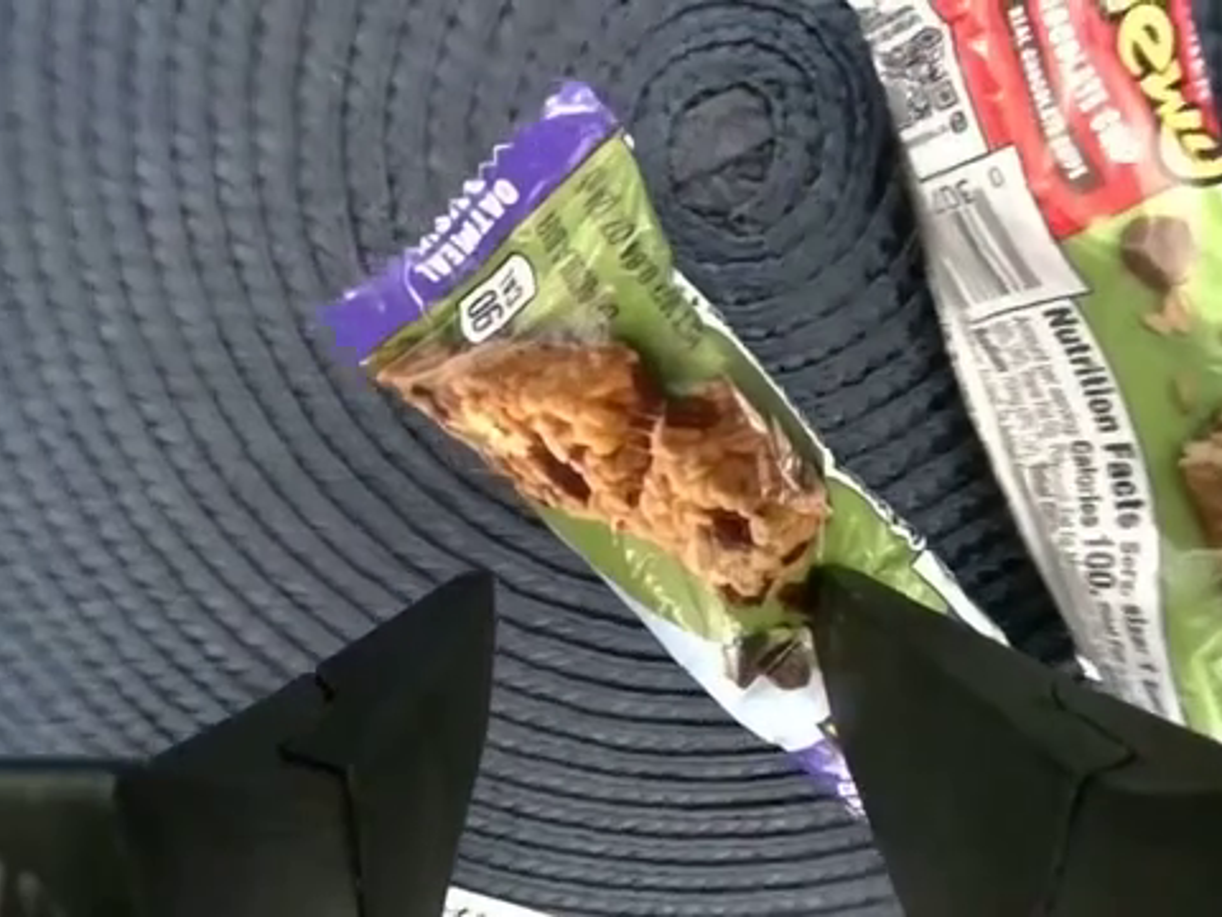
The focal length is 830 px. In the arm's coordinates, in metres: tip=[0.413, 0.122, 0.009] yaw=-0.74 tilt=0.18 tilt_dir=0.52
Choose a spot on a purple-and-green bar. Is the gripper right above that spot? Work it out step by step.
Purple-and-green bar: at (632, 472)
Spot straight below the gripper: (662, 610)
Gap right in the picture ≈ -0.005 m
Gap up in the picture ≈ 0.020 m
Picture right, in the arm's axes = (cos(yaw), sin(yaw)) = (cos(-0.74), sin(-0.74)) = (0.738, -0.674)
Picture up, in the arm's axes = (-sin(yaw), cos(yaw)) = (0.674, 0.738)
Move = gap right * picture right + gap up * picture up = -0.005 * (0.738, -0.674) + 0.020 * (0.674, 0.738) = (0.010, 0.018) m
Target = tip + move = (0.413, 0.122) + (0.010, 0.018) = (0.423, 0.140) m
Length of the move = sqrt(0.010^2 + 0.018^2) = 0.021 m
Lined up (within 0.02 m)? 0.021 >= 0.02, so no
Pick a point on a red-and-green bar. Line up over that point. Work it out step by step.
Red-and-green bar: at (1113, 357)
Spot straight below the gripper: (662, 610)
Gap right in the picture ≈ 0.050 m
Gap up in the picture ≈ 0.033 m
Picture right, in the arm's axes = (cos(yaw), sin(yaw)) = (cos(-0.74), sin(-0.74)) = (0.738, -0.674)
Picture up, in the arm's axes = (-sin(yaw), cos(yaw)) = (0.674, 0.738)
Move = gap right * picture right + gap up * picture up = 0.050 * (0.738, -0.674) + 0.033 * (0.674, 0.738) = (0.059, -0.009) m
Target = tip + move = (0.413, 0.122) + (0.059, -0.009) = (0.472, 0.113) m
Length of the move = sqrt(0.059^2 + (-0.009)^2) = 0.060 m
Lined up before moving (within 0.02 m)? 0.060 >= 0.02, so no
